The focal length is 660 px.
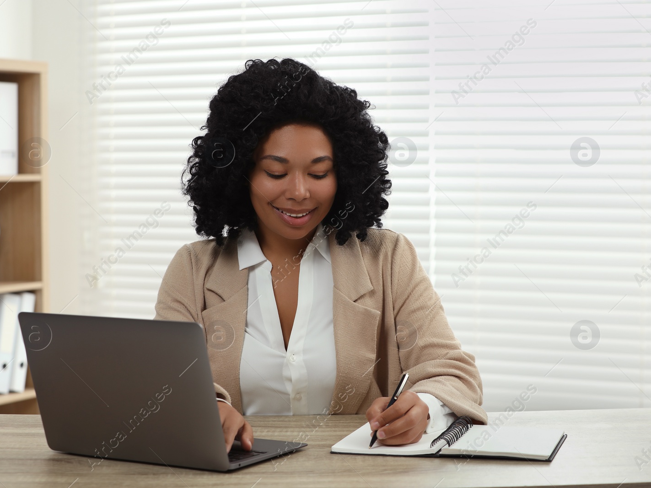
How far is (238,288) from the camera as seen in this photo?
5.86ft

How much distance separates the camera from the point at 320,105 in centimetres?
175

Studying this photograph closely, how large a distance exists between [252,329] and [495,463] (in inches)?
31.3

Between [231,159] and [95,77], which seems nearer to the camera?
[231,159]

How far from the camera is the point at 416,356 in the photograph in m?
1.68

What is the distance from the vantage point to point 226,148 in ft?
5.90

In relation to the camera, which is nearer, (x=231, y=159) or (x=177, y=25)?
(x=231, y=159)

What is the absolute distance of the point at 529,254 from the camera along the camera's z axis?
2.77 meters

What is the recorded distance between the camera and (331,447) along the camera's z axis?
1274mm

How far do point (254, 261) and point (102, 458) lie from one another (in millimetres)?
735

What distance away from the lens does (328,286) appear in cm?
182

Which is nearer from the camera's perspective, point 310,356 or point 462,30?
point 310,356

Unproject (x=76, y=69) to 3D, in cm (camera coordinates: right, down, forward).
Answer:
(-128, -89, 334)

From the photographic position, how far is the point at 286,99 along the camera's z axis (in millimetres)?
1757

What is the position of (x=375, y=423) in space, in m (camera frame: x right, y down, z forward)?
(0.10, 0.35, 1.27)

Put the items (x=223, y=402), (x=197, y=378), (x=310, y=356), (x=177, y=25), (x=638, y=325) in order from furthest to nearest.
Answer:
1. (x=177, y=25)
2. (x=638, y=325)
3. (x=310, y=356)
4. (x=223, y=402)
5. (x=197, y=378)

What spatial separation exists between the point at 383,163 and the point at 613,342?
1.34m

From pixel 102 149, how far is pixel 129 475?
8.17 ft

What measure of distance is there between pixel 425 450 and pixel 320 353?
21.6 inches

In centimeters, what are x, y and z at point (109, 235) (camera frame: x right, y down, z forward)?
(-111, -4, 334)

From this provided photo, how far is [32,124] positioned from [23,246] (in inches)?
22.1

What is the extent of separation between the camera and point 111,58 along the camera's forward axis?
10.8ft

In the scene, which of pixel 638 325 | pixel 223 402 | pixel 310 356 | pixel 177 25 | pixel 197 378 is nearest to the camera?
pixel 197 378
